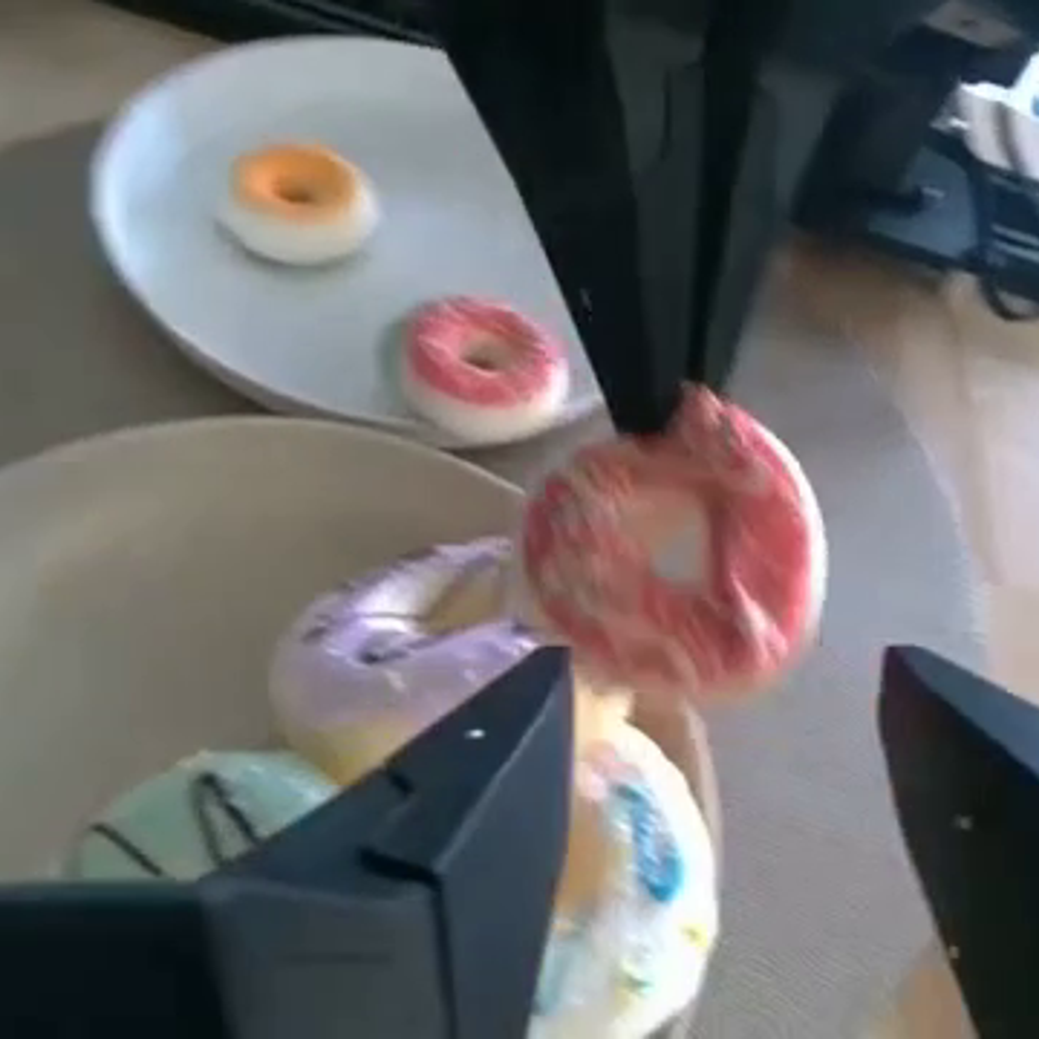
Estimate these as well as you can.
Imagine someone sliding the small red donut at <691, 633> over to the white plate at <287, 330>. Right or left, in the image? Left.
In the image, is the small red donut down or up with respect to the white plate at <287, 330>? Down.
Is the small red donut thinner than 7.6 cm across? Yes.
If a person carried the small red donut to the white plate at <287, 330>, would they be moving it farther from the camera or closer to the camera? Farther.
